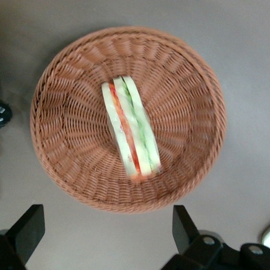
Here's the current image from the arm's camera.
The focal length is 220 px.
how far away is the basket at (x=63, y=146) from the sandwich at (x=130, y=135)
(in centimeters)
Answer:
They're about 14.3 cm apart.
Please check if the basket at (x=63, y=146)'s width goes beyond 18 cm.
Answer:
yes
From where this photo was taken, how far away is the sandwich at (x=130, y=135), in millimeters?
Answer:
Its depth is about 282 mm.
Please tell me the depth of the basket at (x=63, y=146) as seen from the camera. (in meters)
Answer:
Around 0.370 m.
